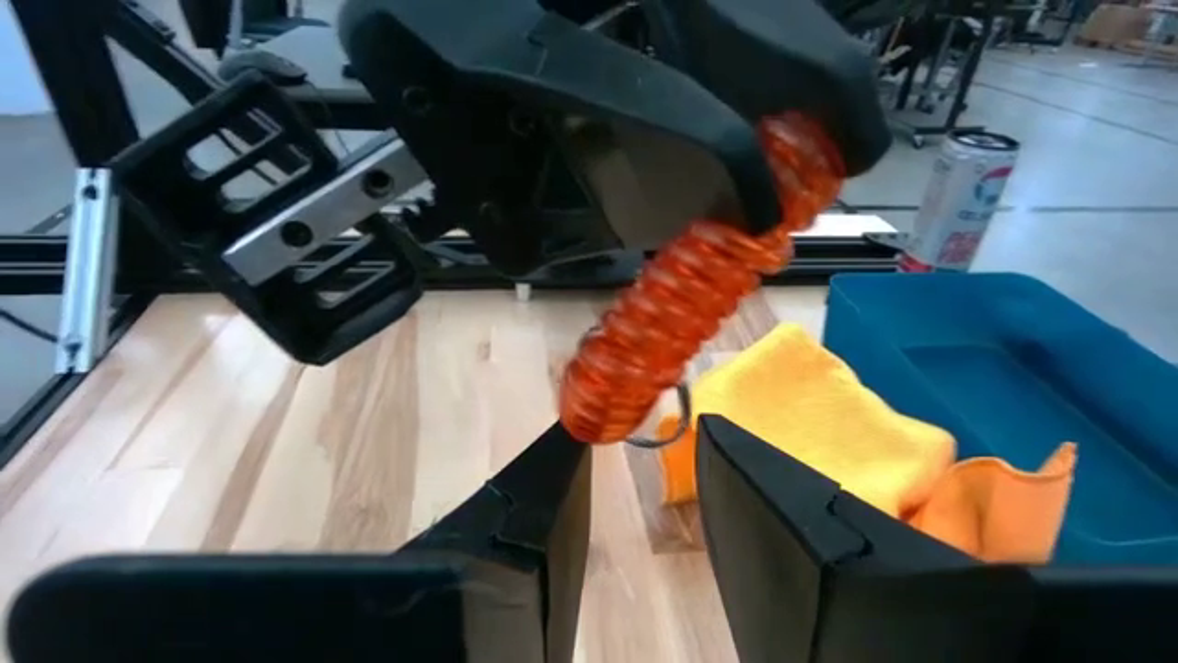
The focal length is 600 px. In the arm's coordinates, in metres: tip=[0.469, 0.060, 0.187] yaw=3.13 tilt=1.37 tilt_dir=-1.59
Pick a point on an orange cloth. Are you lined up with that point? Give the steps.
Orange cloth: at (792, 395)
Going straight down, the gripper lands at: (646, 435)
Offset right in the image ≈ 0.113 m
Offset up in the image ≈ 0.193 m
Image right, in the arm's axes = (cos(yaw), sin(yaw)) = (cos(3.13), sin(3.13)) = (-1.000, 0.012)
Image up, in the arm's axes = (-sin(yaw), cos(yaw)) = (-0.012, -1.000)
Move = offset right · image right + offset up · image up = 0.113 · (-1.000, 0.012) + 0.193 · (-0.012, -1.000) = (-0.115, -0.192) m
New position = tip + move = (0.469, 0.060) + (-0.115, -0.192) = (0.354, -0.132) m
Length of the move = √((-0.115)² + (-0.192)²) = 0.224 m
Lined up (within 0.02 m)? 0.224 ≥ 0.02, so no
